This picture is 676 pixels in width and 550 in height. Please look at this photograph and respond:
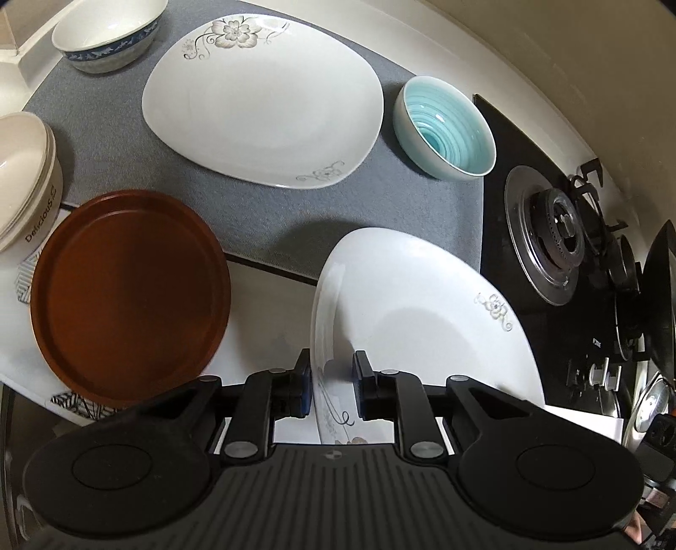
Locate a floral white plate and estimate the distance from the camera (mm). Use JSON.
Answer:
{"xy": [262, 101], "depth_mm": 240}

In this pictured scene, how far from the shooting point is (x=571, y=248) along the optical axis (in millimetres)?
351

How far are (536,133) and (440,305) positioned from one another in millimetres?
468

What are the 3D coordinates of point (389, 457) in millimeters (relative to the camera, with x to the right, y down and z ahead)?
(12, 37, 60)

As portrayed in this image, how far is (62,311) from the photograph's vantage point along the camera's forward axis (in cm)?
15.4

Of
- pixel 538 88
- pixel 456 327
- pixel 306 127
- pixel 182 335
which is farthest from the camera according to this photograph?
pixel 538 88

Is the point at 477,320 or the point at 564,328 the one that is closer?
the point at 477,320

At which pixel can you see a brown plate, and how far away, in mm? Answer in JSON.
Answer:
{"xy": [126, 296], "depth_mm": 180}

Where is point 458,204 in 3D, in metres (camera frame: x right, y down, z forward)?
(0.131, -0.083, 0.312)

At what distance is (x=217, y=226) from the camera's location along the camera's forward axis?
219 mm

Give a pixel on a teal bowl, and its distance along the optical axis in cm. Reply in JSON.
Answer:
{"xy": [447, 126], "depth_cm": 31.2}

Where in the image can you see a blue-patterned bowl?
(107, 36)

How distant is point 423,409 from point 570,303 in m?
0.449

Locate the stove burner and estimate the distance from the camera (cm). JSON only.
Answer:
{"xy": [549, 236], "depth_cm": 33.1}

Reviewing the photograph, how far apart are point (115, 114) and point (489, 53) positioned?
519mm

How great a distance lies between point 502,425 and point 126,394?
206 millimetres

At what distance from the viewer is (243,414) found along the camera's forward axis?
0.246 ft

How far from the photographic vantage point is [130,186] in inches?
7.73

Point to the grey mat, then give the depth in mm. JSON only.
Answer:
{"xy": [126, 140], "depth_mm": 198}

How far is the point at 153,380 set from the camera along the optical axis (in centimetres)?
17.7

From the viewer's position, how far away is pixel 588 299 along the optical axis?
1.349ft

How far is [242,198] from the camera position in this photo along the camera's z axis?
0.230 metres

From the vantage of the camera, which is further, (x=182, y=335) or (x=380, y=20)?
(x=380, y=20)
